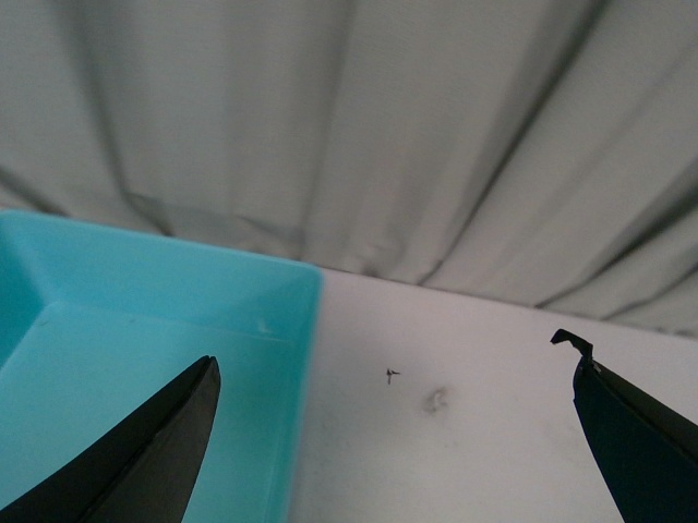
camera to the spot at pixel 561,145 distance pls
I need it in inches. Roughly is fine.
12
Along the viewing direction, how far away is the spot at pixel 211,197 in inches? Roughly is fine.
15
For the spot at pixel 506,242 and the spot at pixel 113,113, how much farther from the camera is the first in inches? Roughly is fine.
2
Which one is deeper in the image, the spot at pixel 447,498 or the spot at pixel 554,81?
spot at pixel 447,498
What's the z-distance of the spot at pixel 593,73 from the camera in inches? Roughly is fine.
10
